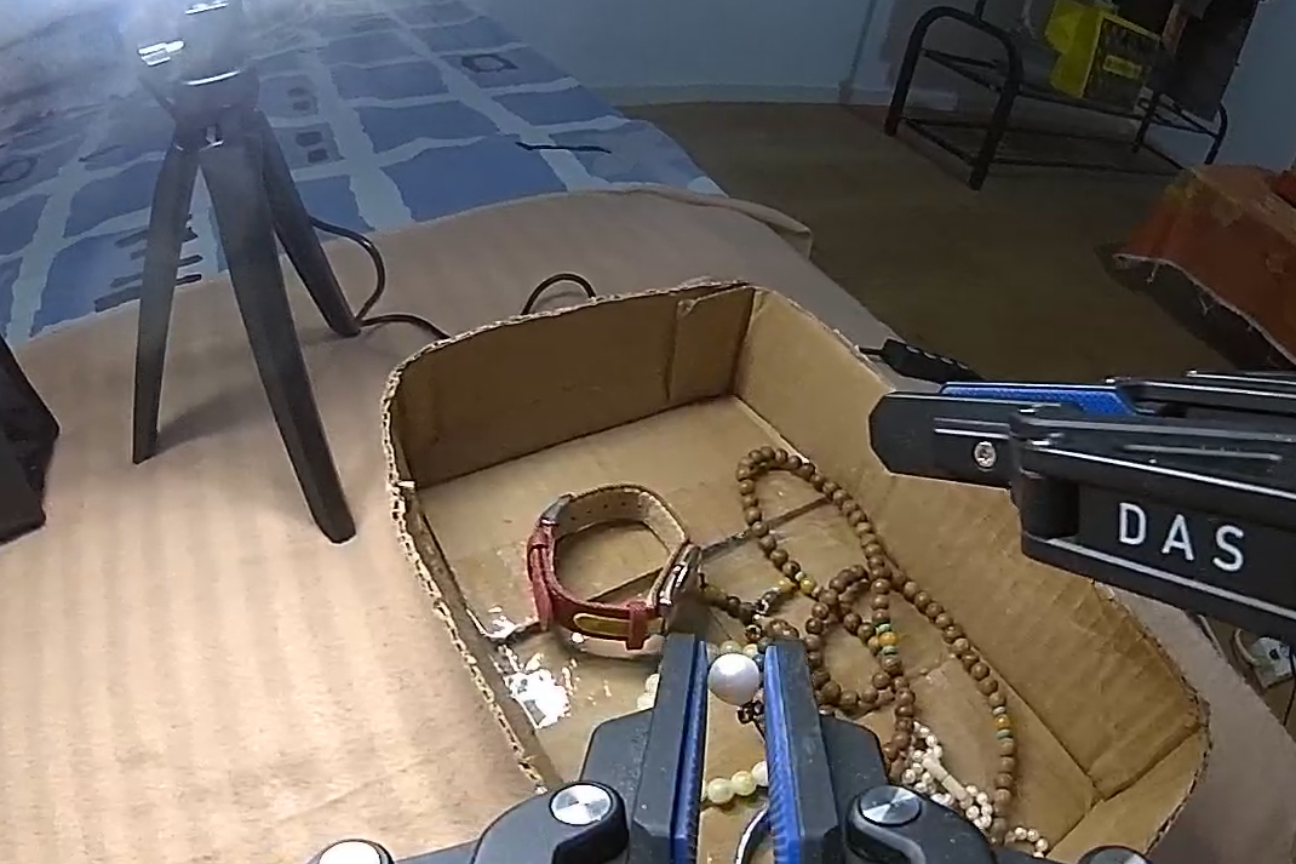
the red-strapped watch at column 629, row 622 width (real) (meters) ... 0.058
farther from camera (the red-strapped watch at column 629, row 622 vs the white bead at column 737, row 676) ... red-strapped watch
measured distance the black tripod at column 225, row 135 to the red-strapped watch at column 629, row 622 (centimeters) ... 21.8
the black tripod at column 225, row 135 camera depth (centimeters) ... 19.4
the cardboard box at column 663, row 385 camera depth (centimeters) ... 32.8
